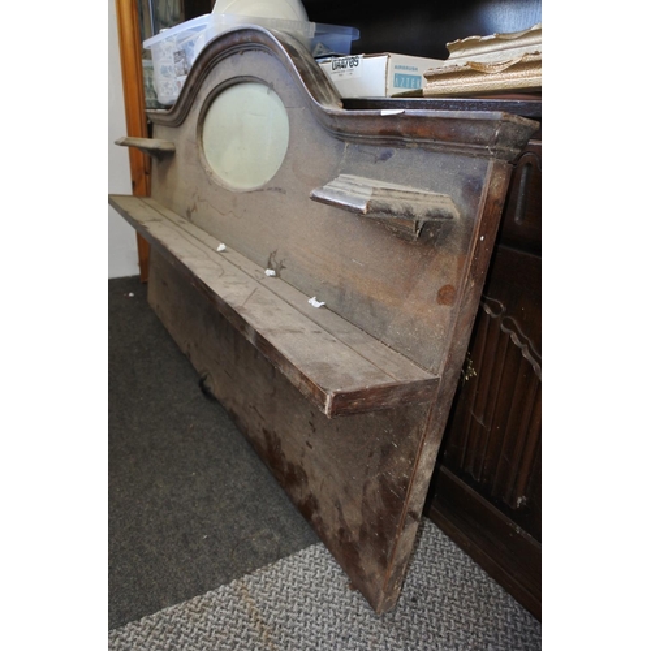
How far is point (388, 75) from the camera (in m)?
1.06
